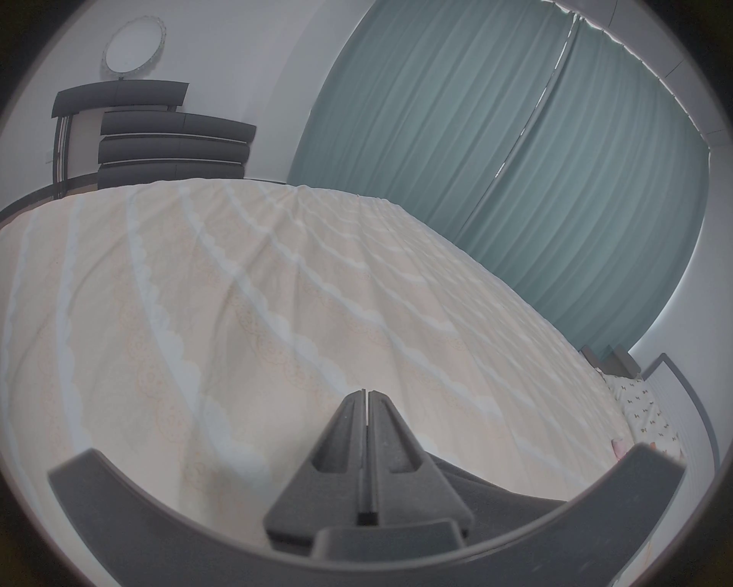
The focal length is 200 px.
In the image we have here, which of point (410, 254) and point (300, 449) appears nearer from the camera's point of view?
point (300, 449)

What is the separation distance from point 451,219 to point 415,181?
367mm

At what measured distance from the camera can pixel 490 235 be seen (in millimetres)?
1122

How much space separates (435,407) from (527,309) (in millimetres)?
810

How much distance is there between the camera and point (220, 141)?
1.062 meters

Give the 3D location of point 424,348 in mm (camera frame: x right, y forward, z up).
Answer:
(60, 195, -56)

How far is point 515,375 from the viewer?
24.0 centimetres

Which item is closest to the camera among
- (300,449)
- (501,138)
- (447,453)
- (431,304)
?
(300,449)

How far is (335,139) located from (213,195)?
5.459ft

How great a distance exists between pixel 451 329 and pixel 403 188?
53.14 inches

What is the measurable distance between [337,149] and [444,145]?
88.4 centimetres

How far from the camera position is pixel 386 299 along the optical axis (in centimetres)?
23.7

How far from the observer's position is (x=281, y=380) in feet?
0.366

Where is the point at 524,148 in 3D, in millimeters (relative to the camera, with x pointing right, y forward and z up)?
(963, 822, 881)

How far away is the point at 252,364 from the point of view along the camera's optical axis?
0.110m

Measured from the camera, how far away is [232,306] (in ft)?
0.439

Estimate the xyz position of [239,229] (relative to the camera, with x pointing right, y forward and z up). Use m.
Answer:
(-0.158, 0.216, 0.081)

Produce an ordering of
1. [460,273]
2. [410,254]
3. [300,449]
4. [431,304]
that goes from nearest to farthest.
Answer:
[300,449], [431,304], [410,254], [460,273]

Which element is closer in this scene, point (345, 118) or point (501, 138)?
point (501, 138)

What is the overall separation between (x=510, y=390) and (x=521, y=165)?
1.359 metres

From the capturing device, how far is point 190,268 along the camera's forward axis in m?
0.141

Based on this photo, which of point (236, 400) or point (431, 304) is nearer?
point (236, 400)

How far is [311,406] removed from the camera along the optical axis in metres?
0.107
